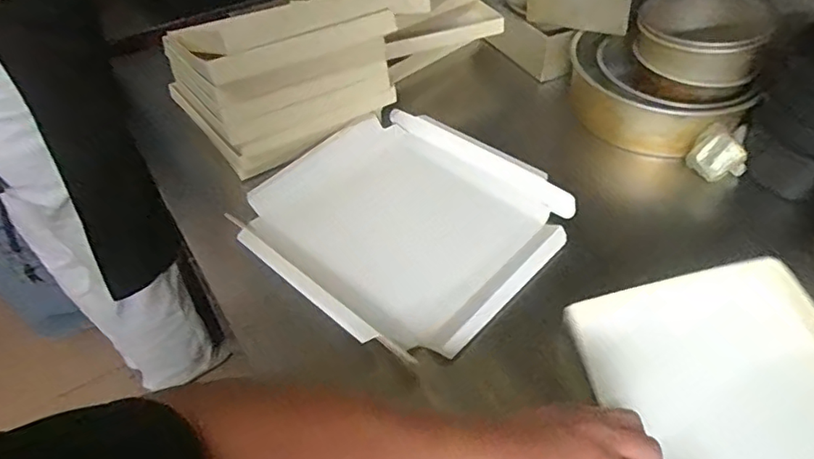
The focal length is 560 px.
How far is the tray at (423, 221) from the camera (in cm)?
68.1
